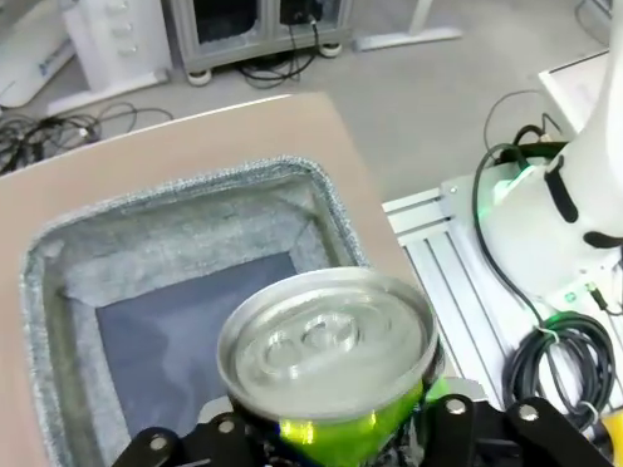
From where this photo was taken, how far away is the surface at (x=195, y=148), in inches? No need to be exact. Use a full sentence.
The range from the camera to the surface at (x=195, y=148) is 16 inches.
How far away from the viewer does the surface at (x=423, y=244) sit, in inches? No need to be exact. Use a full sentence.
From where the picture was taken, the surface at (x=423, y=244) is about 21 inches away.
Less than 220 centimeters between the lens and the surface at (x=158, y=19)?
yes
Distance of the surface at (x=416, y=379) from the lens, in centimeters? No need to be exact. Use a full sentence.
From the lens, the surface at (x=416, y=379) is about 11 centimeters away.
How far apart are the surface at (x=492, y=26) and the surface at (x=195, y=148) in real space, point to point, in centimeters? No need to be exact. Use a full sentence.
Measured in 3D, the distance from the surface at (x=492, y=26) to the surface at (x=195, y=148) is 187 centimeters.
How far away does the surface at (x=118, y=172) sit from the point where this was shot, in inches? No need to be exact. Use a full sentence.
The surface at (x=118, y=172) appears at a camera distance of 15 inches.
